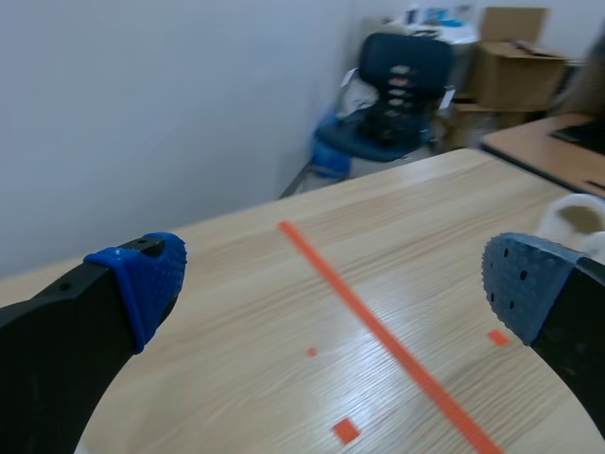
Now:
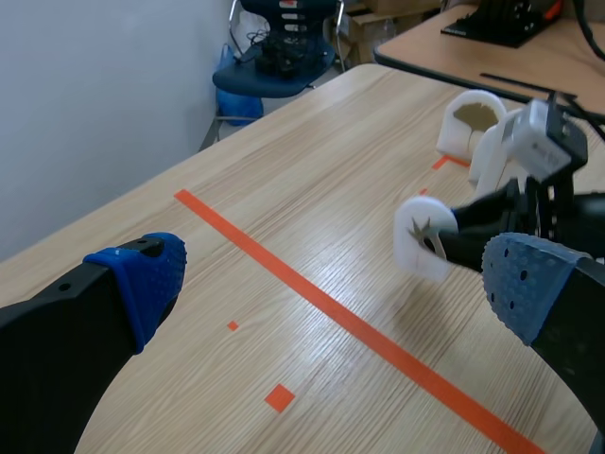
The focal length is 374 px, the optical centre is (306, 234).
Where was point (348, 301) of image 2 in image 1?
[424, 360]
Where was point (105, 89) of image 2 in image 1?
[227, 122]
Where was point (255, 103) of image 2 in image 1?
[345, 161]
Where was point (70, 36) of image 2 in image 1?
[216, 75]
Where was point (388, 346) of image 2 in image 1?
[459, 415]
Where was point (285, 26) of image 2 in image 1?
[390, 101]
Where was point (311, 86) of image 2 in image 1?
[405, 157]
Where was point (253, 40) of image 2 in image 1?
[359, 106]
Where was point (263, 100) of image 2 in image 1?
[352, 160]
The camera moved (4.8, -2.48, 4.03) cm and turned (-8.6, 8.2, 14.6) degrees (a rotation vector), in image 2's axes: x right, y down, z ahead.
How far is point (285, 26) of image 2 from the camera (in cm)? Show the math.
Same point in image 1: (390, 101)
Lens distortion: small
Corrected for the turn = (390, 101) rotated by (8.6, -8.2, -14.6) degrees = (294, 25)
Parallax in x = 294 - 285 = 9 px, too small to triangulate
Depth by eye ≈ 161.1 cm
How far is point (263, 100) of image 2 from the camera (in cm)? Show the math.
Same point in image 1: (352, 160)
Lens distortion: small
Corrected for the turn = (352, 160) rotated by (8.6, -8.2, -14.6) degrees = (271, 97)
Parallax in x = 271 - 263 = 8 px, too small to triangulate
Depth by eye ≈ 196.3 cm
